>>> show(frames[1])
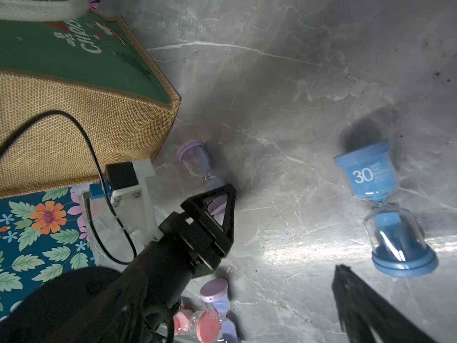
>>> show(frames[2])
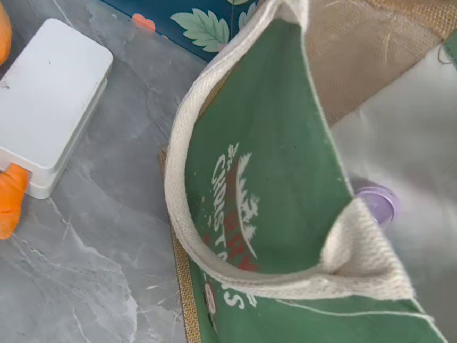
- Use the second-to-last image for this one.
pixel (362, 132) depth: 18 cm.
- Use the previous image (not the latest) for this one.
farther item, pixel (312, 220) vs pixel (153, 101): Pixel (153, 101).
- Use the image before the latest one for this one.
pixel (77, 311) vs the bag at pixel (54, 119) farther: The bag at pixel (54, 119).
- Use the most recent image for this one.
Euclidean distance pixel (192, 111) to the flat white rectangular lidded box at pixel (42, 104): 15 cm.
